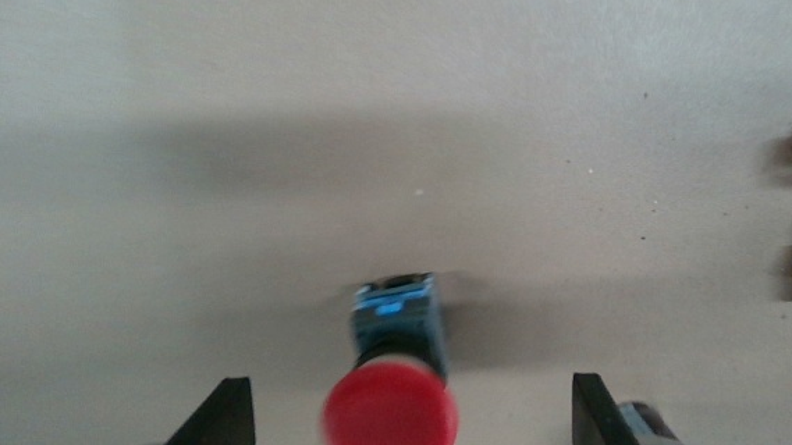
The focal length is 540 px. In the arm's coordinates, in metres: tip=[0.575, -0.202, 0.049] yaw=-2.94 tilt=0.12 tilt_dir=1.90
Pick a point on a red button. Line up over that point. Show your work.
Red button: pixel (391, 413)
Spot straight below the gripper: (415, 387)
Offset right in the picture ≈ -0.007 m
Offset up in the picture ≈ 0.001 m
Picture right, in the arm's axes = (cos(yaw), sin(yaw)) = (cos(-2.94), sin(-2.94)) = (-0.980, -0.200)
Picture up, in the arm's axes = (-sin(yaw), cos(yaw)) = (0.200, -0.980)
Move = offset right * picture right + offset up * picture up = -0.007 * (-0.980, -0.200) + 0.001 * (0.200, -0.980) = (0.007, 0.000) m
Goal = tip + move = (0.575, -0.202) + (0.007, 0.000) = (0.582, -0.202) m
Distance to move = sqrt(0.007^2 + 0.000^2) = 0.007 m
Already lined up (within 0.02 m)? 0.007 < 0.02, so yes
